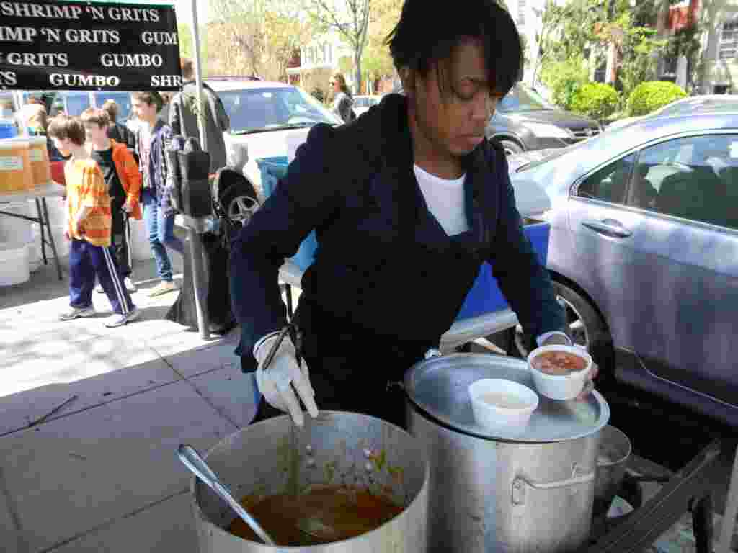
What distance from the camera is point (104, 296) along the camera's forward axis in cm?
577

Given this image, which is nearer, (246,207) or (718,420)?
(718,420)

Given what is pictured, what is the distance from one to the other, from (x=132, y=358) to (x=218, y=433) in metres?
1.30

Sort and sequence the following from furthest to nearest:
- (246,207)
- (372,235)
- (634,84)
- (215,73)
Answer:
(215,73) → (634,84) → (246,207) → (372,235)

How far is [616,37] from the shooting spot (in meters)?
22.8

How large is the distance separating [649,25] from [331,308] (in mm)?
26898

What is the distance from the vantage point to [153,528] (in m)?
2.71

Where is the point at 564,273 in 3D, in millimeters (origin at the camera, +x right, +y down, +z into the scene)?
(1181, -20, 3732)

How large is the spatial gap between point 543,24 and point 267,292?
25.1 m

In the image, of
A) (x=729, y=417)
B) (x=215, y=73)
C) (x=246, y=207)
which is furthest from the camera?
(x=215, y=73)

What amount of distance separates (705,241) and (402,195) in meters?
2.38

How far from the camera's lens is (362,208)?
1359mm

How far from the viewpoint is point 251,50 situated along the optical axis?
35.3m

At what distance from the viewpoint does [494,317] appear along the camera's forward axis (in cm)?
331

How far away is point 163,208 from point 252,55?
107 feet

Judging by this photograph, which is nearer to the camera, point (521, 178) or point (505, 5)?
point (505, 5)

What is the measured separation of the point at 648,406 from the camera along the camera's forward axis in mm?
1619

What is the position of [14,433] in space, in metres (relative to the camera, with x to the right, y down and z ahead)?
(-1.96, 0.87, 3.42)

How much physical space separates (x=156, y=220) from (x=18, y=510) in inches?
131

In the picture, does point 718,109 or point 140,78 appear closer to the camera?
point 718,109

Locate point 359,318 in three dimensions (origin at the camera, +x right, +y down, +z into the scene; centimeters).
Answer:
(-2, 10, 144)

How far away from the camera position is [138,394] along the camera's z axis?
387cm

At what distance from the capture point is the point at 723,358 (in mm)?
2980
